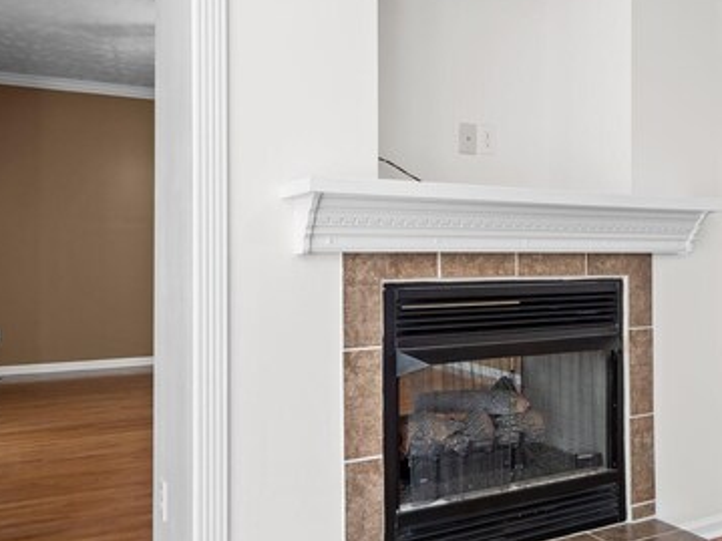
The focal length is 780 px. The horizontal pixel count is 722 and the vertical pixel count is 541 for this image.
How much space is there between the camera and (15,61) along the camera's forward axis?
260 inches

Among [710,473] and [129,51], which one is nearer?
[710,473]

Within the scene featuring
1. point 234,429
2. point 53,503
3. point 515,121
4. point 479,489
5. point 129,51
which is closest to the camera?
point 234,429

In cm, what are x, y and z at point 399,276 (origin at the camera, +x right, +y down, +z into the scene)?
(12, 2, 235)

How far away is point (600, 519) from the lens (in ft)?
8.79

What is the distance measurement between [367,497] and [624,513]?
1.03 meters

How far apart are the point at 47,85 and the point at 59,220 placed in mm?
1191

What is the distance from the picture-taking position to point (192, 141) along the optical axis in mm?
2079

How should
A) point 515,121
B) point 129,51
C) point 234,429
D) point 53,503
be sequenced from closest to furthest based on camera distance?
1. point 234,429
2. point 515,121
3. point 53,503
4. point 129,51

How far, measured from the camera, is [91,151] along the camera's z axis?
7.38 meters

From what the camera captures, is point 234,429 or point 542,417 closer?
point 234,429

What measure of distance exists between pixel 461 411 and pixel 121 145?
19.1ft

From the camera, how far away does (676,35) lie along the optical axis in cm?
282

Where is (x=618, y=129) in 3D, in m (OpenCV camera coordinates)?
(0.94, -0.51, 2.76)

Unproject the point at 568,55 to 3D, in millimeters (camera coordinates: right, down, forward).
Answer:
(811, -841, 2976)

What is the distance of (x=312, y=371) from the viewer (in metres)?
2.23

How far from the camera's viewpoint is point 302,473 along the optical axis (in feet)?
7.25

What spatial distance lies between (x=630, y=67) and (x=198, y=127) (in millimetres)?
1576

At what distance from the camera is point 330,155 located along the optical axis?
2.23m

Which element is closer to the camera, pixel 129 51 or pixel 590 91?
pixel 590 91

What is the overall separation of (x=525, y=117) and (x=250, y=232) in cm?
136

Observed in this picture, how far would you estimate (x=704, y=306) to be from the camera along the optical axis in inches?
114

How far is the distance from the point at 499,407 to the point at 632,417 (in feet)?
1.76
